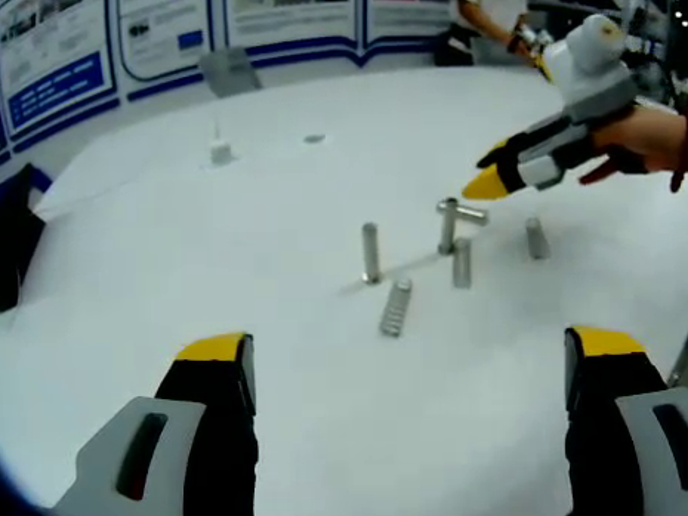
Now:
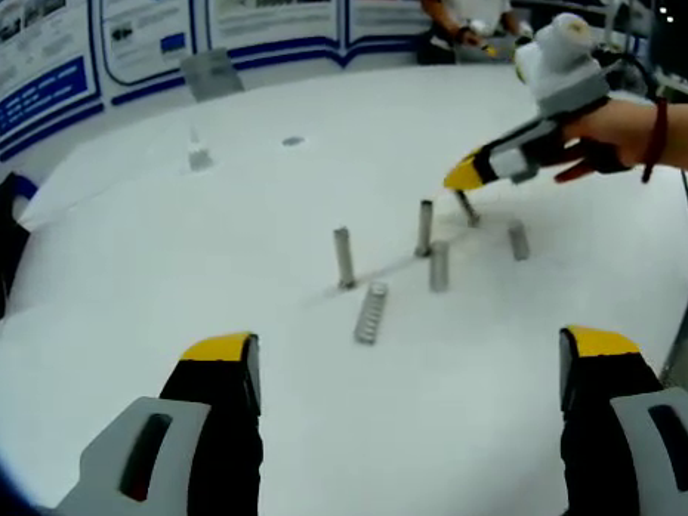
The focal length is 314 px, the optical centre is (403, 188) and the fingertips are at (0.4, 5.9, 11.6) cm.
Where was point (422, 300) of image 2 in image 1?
[445, 297]
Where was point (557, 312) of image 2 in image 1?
[572, 311]
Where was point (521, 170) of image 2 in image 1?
[549, 178]
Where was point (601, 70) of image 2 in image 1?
[630, 75]
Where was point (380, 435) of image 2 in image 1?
[402, 427]
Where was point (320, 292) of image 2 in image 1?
[344, 286]
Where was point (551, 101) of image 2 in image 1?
[581, 106]
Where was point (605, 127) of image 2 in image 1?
[635, 136]
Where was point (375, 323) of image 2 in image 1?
[400, 316]
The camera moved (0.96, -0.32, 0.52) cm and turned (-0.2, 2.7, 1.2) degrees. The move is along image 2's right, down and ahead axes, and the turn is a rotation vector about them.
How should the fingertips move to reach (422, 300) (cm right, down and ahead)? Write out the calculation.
In image 1: (445, 297)
Lens distortion: too large to triangulate
Depth ≈ 24.8 cm
Right of the camera ≈ 1.6 cm
Down from the camera ≈ 9.3 cm
From the fingertips = (right, down, depth) − fingertips = (1.6, 9.3, 24.8) − (0.4, 5.9, 11.6) = (1.2, 3.4, 13.2) cm
Would closing now pinch that exact spot? no
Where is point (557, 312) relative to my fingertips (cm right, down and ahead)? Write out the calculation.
In image 1: (572, 311)
Lens distortion: too large to triangulate
Depth ≈ 23.0 cm
Right of the camera ≈ 13.1 cm
Down from the camera ≈ 10.6 cm
From the fingertips = (right, down, depth) − fingertips = (13.1, 10.6, 23.0) − (0.4, 5.9, 11.6) = (12.7, 4.7, 11.4) cm
Would closing now pinch that exact spot? no
